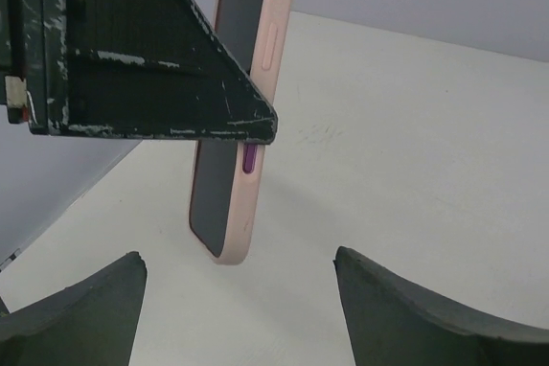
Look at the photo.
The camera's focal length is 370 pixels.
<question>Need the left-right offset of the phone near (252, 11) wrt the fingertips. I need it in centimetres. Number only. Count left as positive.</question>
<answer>-0.5</answer>
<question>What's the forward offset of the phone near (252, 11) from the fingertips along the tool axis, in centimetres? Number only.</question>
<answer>8.1</answer>
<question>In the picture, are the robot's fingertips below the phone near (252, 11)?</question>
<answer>yes</answer>
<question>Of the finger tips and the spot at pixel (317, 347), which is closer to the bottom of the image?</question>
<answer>the spot at pixel (317, 347)</answer>
